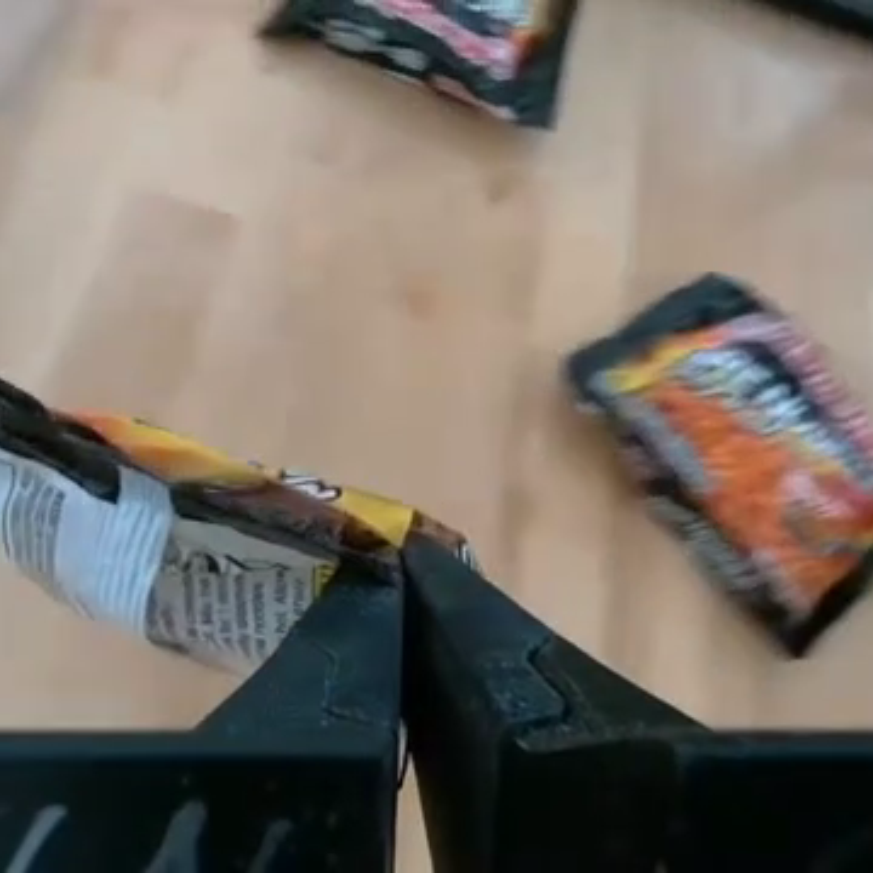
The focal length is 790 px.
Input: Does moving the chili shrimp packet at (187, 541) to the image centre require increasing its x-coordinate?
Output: yes
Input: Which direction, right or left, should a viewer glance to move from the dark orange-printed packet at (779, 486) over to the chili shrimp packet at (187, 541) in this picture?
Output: left
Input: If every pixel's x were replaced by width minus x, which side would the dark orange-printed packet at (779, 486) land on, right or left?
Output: left
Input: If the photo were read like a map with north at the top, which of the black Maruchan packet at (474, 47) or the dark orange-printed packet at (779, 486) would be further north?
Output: the black Maruchan packet
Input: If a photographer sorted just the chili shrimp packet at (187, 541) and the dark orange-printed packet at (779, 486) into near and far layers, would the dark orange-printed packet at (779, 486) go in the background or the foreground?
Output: the background
